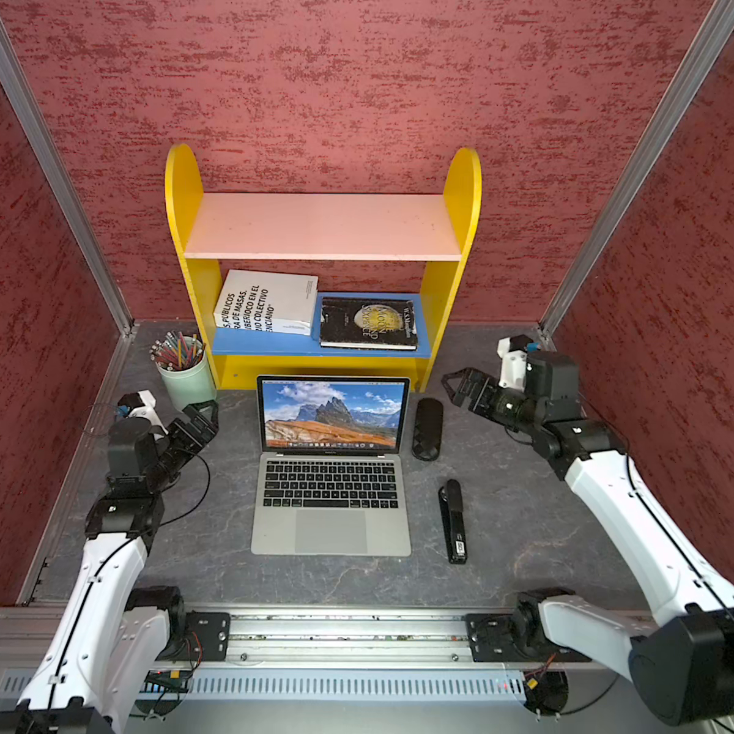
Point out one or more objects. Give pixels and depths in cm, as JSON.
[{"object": "black stapler", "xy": [457, 548], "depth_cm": 82.1}, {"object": "coloured pencils bundle", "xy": [177, 351], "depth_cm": 96.8}, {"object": "black book with gold emblem", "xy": [368, 324], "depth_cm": 100.9}]
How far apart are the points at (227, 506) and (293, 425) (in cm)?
21.2
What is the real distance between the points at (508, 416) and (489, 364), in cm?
50.6
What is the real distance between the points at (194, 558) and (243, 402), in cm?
36.2
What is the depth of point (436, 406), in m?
1.047
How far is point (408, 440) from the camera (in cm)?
100.4
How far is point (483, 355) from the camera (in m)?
1.179
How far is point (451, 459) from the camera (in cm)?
97.7
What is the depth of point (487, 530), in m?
0.881
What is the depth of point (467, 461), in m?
0.973
